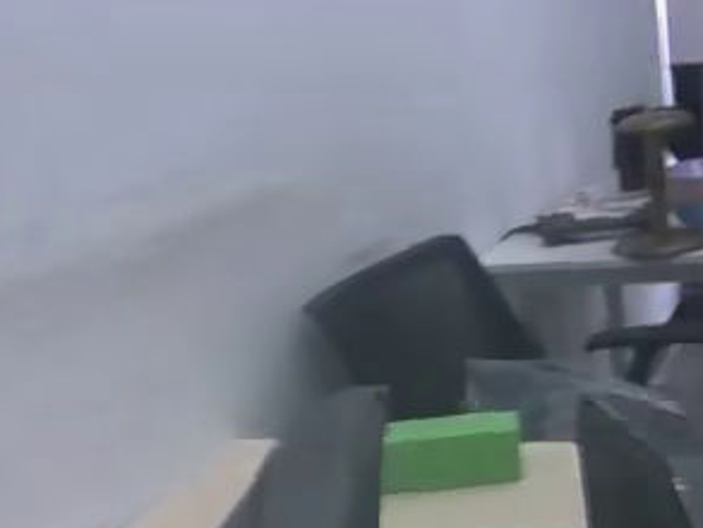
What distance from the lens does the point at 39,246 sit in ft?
2.578

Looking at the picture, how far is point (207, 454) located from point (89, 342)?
185 mm

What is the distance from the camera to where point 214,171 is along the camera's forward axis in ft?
3.210

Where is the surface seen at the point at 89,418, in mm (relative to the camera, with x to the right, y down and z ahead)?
(-226, 135, 827)

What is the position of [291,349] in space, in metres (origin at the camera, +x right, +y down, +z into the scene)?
(-0.067, 0.099, 1.082)

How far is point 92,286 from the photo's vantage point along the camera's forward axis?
835 mm

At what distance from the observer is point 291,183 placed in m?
1.097

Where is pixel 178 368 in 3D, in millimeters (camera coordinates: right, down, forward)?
(-165, 102, 922)

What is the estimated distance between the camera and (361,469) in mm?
86

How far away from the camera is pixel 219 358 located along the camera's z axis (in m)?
0.973

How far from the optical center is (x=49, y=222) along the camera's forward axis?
0.798 m

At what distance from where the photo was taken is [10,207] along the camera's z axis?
2.514 ft

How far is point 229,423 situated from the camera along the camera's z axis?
38.48 inches
